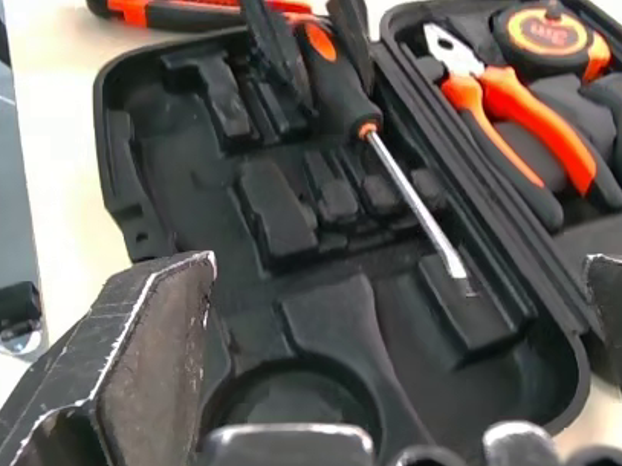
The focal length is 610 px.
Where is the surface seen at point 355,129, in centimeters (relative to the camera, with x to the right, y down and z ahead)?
(2.1, -4.8, 28.1)

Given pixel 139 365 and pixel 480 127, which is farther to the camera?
pixel 480 127

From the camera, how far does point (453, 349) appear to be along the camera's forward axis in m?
0.23

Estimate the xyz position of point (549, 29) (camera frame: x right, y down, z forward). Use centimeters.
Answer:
(13.4, -11.4, 33.6)

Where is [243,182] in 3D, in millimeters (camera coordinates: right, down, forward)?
(-27, -21, 262)

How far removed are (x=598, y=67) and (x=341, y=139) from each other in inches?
6.15

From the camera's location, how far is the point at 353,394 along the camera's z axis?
0.21 metres

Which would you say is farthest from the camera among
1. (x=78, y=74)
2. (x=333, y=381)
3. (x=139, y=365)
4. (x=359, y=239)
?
(x=78, y=74)

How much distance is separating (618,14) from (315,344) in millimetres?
329

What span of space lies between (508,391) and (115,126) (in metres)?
0.20

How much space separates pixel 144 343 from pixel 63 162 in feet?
0.84

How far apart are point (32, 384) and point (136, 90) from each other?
0.884 feet

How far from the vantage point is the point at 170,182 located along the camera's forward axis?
286mm

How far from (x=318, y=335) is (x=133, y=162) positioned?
0.12 metres

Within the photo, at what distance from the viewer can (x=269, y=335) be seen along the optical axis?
0.728 feet

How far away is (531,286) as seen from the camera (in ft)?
0.74

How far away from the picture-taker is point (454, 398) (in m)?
0.21

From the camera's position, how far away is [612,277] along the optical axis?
3.49 inches

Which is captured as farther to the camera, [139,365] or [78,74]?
[78,74]

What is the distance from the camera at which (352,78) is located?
11.55 inches

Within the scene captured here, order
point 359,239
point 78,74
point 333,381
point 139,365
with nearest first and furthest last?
1. point 139,365
2. point 333,381
3. point 359,239
4. point 78,74

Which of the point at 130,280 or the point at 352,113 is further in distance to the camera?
the point at 352,113

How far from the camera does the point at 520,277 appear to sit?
0.23 m
